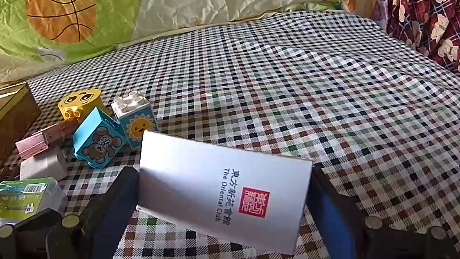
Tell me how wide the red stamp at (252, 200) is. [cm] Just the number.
1.1

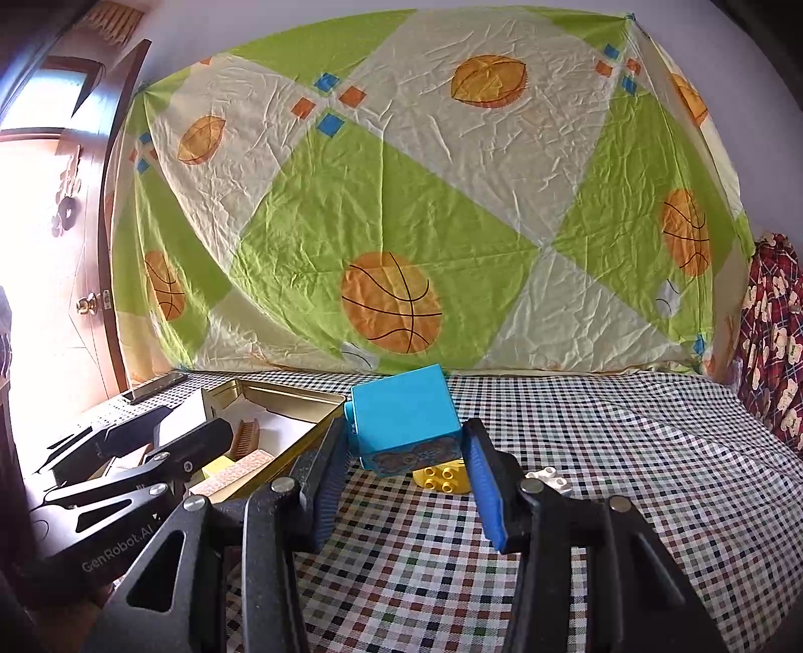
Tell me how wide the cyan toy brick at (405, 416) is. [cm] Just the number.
3.7

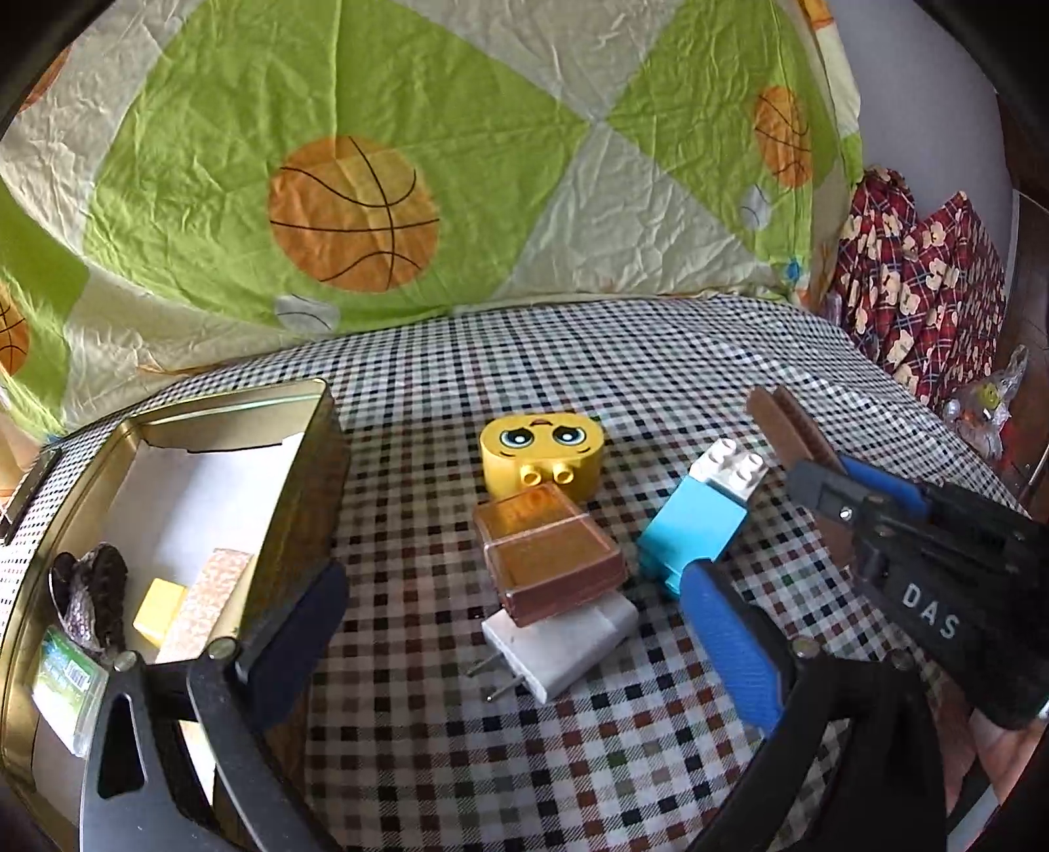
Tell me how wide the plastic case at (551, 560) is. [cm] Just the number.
4.3

